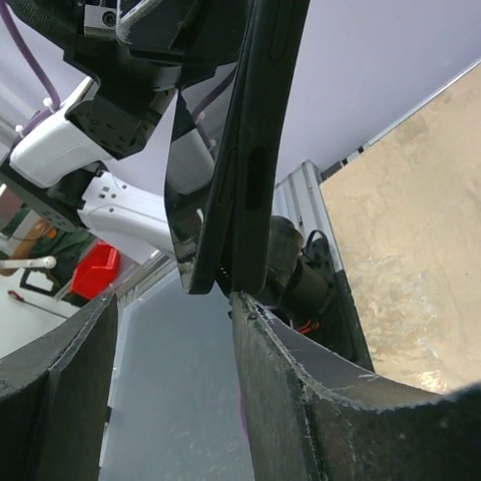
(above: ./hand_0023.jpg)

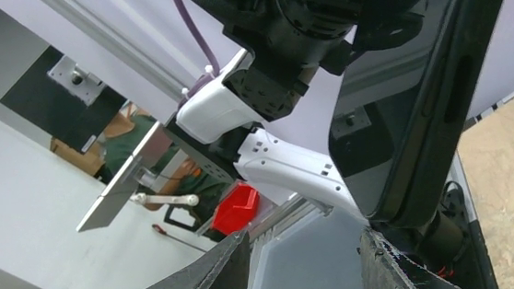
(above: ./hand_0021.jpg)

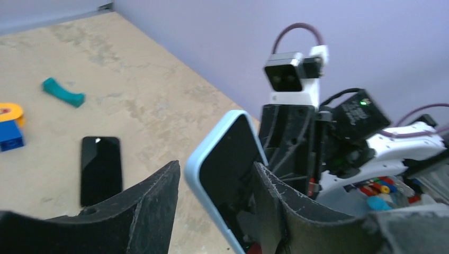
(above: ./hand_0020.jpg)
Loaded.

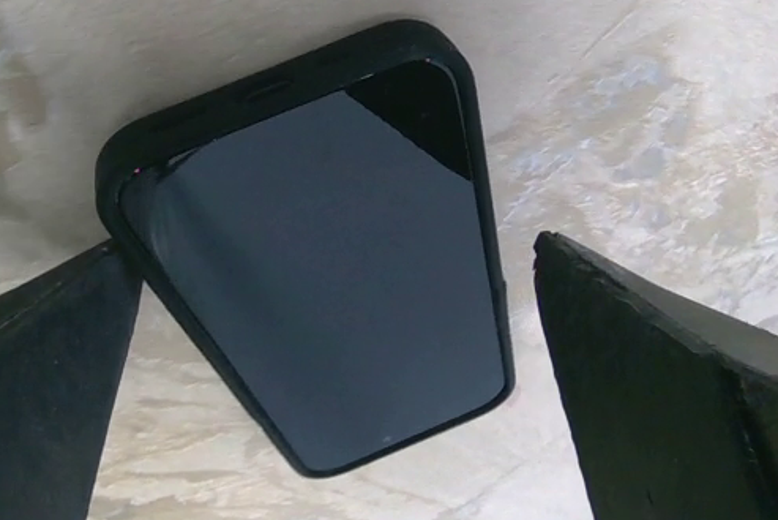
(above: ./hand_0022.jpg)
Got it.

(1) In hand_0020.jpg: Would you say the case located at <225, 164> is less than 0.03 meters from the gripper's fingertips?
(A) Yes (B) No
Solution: A
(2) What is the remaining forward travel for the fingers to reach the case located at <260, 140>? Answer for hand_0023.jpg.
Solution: 0.013 meters
